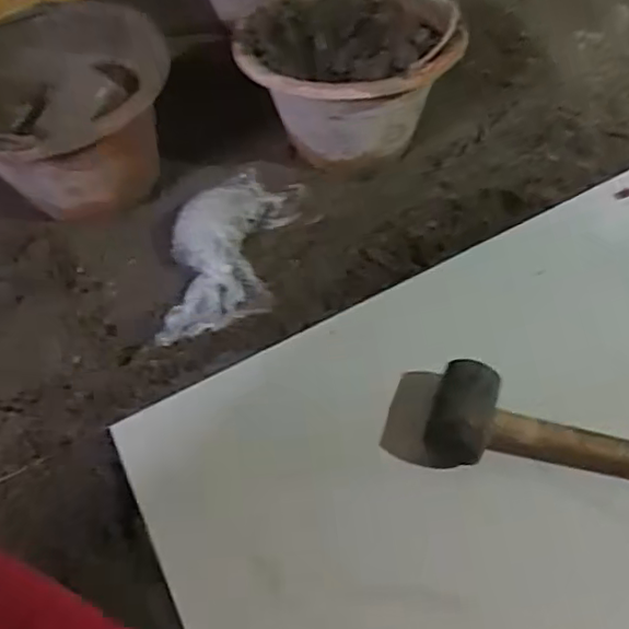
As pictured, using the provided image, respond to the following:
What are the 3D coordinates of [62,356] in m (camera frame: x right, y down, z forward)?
(-0.262, 0.042, 0.715)

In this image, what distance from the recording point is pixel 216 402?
0.64 metres

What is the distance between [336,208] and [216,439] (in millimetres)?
317

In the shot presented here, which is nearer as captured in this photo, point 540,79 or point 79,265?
point 79,265

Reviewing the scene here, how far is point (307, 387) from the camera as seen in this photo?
63.1cm

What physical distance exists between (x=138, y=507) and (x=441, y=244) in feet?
1.32

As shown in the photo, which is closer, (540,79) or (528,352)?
(528,352)

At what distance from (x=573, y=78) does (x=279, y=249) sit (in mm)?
488

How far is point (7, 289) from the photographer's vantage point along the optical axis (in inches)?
30.37

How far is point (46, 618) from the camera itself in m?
0.37

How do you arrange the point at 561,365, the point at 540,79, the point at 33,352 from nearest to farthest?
the point at 561,365, the point at 33,352, the point at 540,79

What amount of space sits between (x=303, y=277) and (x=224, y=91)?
327 millimetres

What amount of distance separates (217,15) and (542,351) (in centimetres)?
71.7

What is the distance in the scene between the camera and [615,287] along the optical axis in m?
0.66

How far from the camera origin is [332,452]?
0.60 m

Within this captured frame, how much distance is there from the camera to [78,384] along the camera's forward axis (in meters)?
0.69

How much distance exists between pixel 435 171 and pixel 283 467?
0.41 metres

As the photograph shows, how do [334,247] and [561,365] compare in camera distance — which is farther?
[334,247]

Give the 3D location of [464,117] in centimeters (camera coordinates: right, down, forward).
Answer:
(20.3, -26.7, 85.8)

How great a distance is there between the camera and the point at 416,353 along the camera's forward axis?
25.44 inches

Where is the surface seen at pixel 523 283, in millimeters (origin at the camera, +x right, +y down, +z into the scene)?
(223, -33, 683)

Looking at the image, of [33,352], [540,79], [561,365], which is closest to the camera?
[561,365]

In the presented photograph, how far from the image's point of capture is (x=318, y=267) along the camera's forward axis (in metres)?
0.74
